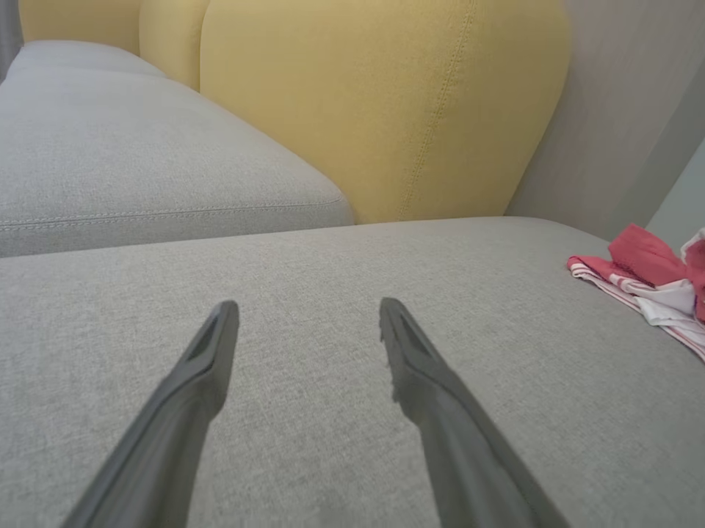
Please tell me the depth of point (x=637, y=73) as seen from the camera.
about 59.8 centimeters
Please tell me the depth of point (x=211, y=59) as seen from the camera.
about 113.8 centimeters
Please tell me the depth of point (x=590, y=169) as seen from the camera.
about 66.5 centimeters
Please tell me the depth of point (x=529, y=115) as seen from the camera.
about 60.7 centimeters
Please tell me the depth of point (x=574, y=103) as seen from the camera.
about 66.6 centimeters
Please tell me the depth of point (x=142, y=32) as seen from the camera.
about 193.9 centimeters
